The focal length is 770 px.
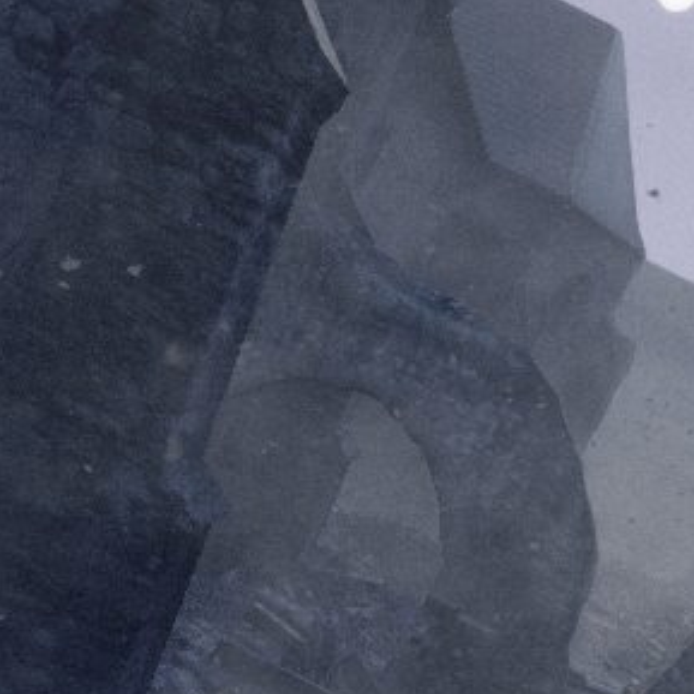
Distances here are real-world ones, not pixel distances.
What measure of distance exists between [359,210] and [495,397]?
119 inches

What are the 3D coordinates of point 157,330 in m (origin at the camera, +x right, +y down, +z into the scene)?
(-1.07, -0.05, 4.93)

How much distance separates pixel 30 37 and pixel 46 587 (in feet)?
10.1

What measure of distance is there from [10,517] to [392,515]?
952 centimetres

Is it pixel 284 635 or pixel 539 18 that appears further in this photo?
pixel 539 18

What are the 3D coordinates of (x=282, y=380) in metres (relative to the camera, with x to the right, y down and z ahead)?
(-0.58, 0.38, 7.87)

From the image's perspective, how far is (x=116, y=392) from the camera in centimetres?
499

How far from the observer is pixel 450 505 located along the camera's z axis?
708 cm

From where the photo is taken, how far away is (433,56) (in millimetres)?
12022

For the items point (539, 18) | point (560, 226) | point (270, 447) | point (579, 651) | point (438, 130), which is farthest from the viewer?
point (539, 18)

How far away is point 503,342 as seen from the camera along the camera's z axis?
724 centimetres

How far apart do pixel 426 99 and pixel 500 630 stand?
857cm

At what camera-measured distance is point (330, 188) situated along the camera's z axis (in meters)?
9.09

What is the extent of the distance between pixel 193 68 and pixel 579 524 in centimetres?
467

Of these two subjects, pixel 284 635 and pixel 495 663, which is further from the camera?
pixel 284 635

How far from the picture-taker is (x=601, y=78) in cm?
1903

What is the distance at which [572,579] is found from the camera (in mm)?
6658

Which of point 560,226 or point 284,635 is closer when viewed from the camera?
point 284,635

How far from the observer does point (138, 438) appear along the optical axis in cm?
496

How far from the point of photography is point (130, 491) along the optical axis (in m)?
4.96

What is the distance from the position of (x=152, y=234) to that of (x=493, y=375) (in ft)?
11.0

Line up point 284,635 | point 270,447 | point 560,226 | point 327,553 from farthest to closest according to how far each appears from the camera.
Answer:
point 560,226, point 327,553, point 270,447, point 284,635

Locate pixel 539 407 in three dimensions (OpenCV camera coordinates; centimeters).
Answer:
(178, 55, 691)
